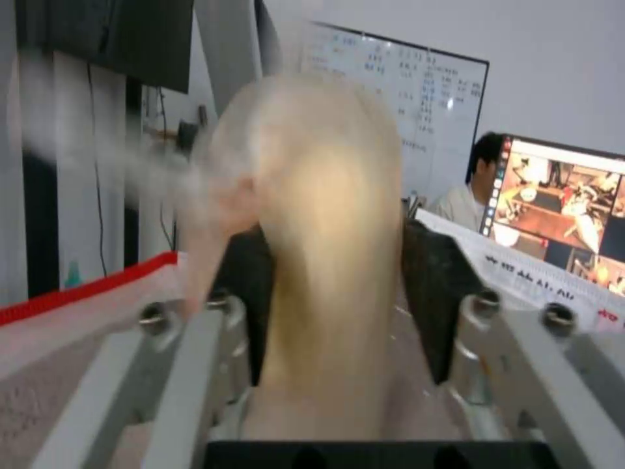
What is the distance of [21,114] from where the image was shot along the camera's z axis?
2.239 ft

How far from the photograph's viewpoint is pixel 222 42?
152.1 cm

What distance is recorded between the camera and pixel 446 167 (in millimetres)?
2913

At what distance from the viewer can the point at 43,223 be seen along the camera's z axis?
2.427ft

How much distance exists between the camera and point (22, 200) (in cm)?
71.4

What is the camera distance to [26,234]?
72.0cm

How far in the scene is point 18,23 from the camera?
2.157 feet

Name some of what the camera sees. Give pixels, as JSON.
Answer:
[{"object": "ball", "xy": [326, 241]}]

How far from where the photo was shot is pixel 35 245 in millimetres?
735
